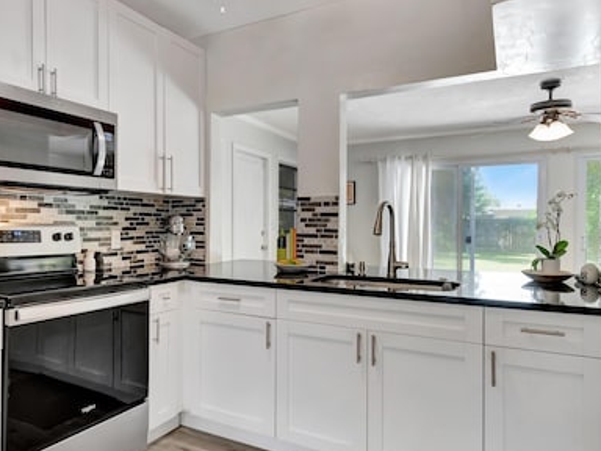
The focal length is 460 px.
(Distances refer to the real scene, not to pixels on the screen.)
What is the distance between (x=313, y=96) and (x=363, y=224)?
13.1ft

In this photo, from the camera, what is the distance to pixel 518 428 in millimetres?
1889

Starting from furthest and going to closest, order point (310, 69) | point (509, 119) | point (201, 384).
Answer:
point (509, 119), point (310, 69), point (201, 384)

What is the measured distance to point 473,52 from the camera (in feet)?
8.67

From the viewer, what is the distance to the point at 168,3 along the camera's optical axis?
9.16 feet

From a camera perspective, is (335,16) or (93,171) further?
(335,16)

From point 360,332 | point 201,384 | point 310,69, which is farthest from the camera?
point 310,69

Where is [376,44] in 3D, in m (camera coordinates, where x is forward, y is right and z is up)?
(2.83, 0.43, 1.08)

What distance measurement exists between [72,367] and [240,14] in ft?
7.74

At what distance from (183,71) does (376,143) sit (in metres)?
4.07

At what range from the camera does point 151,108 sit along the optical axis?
2.75 meters

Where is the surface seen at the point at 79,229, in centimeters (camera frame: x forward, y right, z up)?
(256, -131, -2)

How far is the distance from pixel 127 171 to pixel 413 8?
1890 millimetres

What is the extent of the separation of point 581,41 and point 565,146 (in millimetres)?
4105

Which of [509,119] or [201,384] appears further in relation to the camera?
[509,119]

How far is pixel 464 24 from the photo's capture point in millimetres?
2646

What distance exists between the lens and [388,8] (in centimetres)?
279

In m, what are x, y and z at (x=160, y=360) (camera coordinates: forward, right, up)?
(2.40, -0.77, -0.73)

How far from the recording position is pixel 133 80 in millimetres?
2609

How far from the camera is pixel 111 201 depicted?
2847mm

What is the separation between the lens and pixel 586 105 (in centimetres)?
490

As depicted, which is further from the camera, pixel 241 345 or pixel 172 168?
pixel 172 168

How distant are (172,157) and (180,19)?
0.94m
